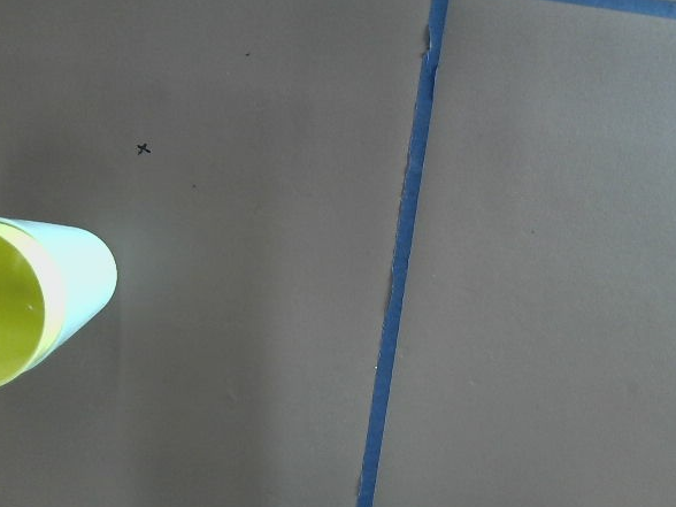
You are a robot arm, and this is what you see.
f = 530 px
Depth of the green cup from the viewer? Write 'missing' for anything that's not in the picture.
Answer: 0.272m or so.
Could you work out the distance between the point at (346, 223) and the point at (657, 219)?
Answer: Estimated: 0.193m.
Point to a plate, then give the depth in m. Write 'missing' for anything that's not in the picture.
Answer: missing
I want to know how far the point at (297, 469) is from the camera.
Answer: 0.343m, roughly.
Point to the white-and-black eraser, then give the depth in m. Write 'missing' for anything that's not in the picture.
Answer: missing
